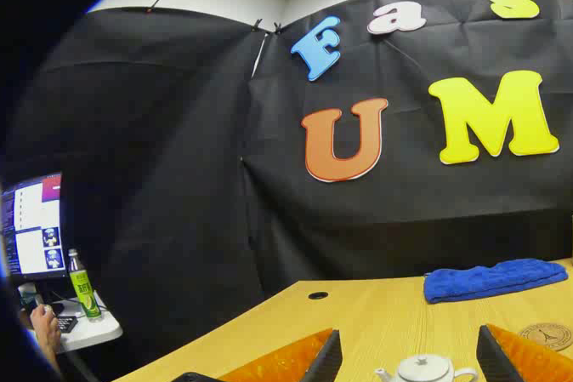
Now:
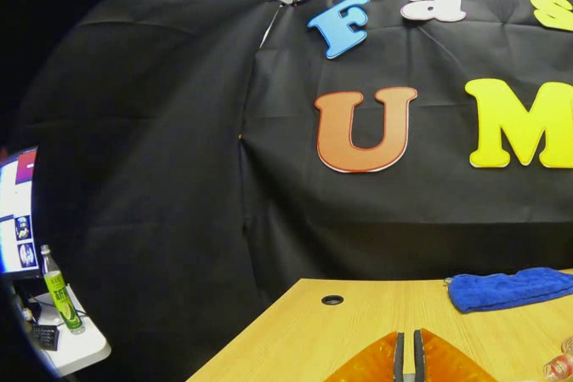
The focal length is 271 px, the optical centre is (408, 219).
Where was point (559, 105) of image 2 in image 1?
[524, 93]
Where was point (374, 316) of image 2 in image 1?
[348, 308]
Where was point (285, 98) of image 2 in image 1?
[277, 121]
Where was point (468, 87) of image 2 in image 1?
[431, 89]
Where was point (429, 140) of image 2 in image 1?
[402, 144]
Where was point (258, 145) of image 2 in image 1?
[257, 165]
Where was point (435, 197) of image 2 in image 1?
[410, 197]
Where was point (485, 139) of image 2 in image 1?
[453, 136]
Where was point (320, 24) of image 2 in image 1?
[300, 49]
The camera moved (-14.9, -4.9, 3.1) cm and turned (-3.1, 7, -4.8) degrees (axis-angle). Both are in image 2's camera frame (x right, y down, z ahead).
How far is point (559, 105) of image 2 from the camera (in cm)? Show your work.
In image 1: (524, 93)
Lens distortion: too large to triangulate
Estimated depth ≈ 64.2 cm
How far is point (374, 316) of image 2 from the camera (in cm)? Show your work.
In image 1: (348, 308)
Lens distortion: too large to triangulate
Estimated depth ≈ 51.9 cm
